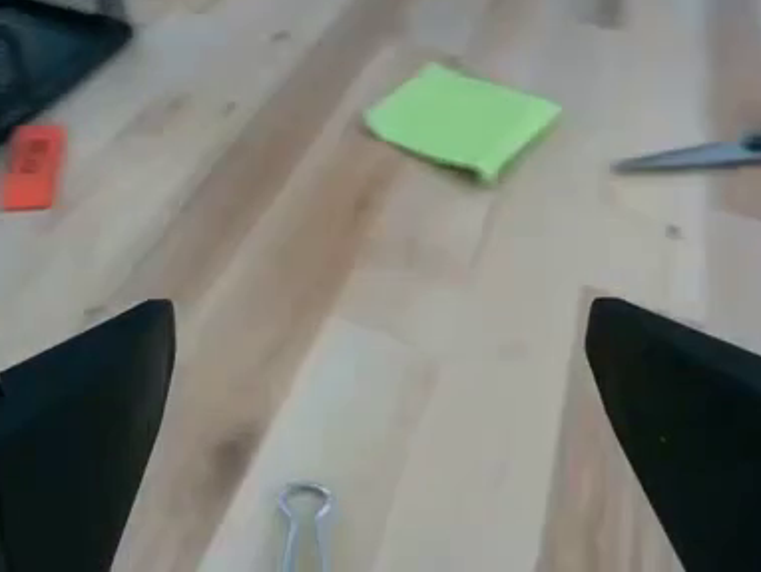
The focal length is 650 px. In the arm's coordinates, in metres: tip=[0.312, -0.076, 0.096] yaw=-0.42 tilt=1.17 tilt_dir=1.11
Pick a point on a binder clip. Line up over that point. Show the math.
Binder clip: at (303, 509)
Going straight down, the gripper lands at: (327, 558)
Offset right in the picture ~ -0.007 m
Offset up in the picture ~ 0.013 m
Picture right, in the arm's axes = (cos(yaw), sin(yaw)) = (cos(-0.42), sin(-0.42)) = (0.913, -0.408)
Picture up, in the arm's axes = (-sin(yaw), cos(yaw)) = (0.408, 0.913)
Move = offset right * picture right + offset up * picture up = -0.007 * (0.913, -0.408) + 0.013 * (0.408, 0.913) = (-0.001, 0.015) m
Goal = tip + move = (0.312, -0.076) + (-0.001, 0.015) = (0.311, -0.061) m
Length of the move = sqrt((-0.001)**2 + 0.015**2) = 0.015 m
Lined up before the move (within 0.02 m)? 0.015 < 0.02, so yes
